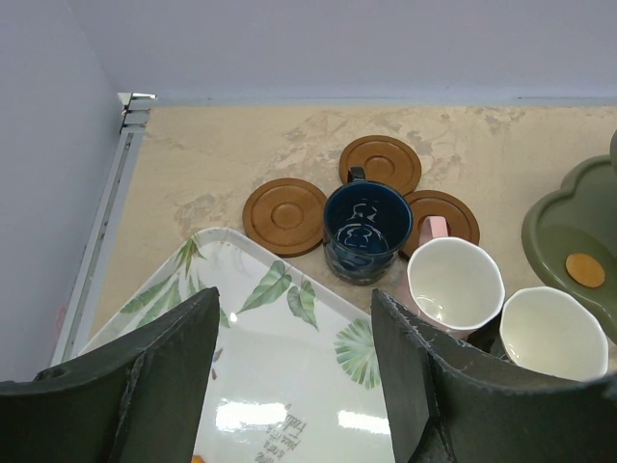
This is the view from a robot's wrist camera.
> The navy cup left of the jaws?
No
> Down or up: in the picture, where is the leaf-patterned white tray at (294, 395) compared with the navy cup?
Down
